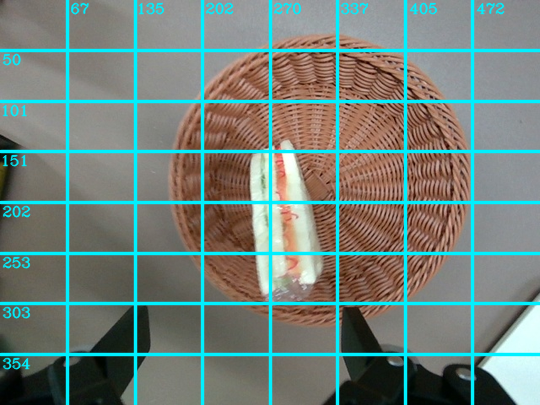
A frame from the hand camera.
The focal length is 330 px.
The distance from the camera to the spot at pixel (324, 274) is 38.6 cm.
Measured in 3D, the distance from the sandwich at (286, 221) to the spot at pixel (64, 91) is 30.7 cm.
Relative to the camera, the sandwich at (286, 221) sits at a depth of 29.1 cm.
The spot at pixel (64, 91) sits 37.9 cm from the camera.
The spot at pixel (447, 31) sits 31.4 cm from the camera.
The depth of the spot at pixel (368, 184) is 35.0 cm.
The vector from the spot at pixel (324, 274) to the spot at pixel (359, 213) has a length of 8.4 cm.
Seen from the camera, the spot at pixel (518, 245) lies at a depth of 36.1 cm.
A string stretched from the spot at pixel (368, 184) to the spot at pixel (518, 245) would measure 18.4 cm.
